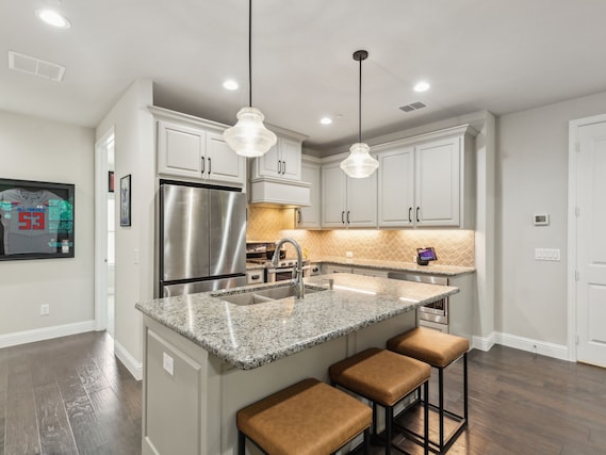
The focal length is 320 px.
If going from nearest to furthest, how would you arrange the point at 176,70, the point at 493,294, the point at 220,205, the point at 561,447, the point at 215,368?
1. the point at 215,368
2. the point at 561,447
3. the point at 176,70
4. the point at 220,205
5. the point at 493,294

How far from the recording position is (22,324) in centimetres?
382

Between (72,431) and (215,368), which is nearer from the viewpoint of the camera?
(215,368)

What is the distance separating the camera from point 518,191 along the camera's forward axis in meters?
3.85

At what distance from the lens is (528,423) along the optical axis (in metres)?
2.32

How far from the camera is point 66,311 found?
4.14m

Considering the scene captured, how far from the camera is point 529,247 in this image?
12.4ft

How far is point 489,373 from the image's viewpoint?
314 cm

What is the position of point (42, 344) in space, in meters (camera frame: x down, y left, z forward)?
(1.41, 3.14, 3.79)

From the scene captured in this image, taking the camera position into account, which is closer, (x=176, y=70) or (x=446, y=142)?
(x=176, y=70)

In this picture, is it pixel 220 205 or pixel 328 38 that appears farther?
pixel 220 205

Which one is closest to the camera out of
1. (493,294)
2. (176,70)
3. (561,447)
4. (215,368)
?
(215,368)

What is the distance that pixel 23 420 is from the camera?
2.30m

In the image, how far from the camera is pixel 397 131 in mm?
4625

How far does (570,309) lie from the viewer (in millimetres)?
3501

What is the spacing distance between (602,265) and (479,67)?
93.9 inches

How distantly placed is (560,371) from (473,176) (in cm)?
220

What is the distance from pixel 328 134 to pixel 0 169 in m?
4.15

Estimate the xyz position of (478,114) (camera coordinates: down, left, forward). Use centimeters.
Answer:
(-133, -207, 383)

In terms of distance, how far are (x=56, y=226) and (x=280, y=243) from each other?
3.61 meters

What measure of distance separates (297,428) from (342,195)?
4.05 m

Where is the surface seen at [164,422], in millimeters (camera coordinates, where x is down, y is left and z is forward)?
(994, 708, 1623)

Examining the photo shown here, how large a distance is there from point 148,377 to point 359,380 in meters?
1.17
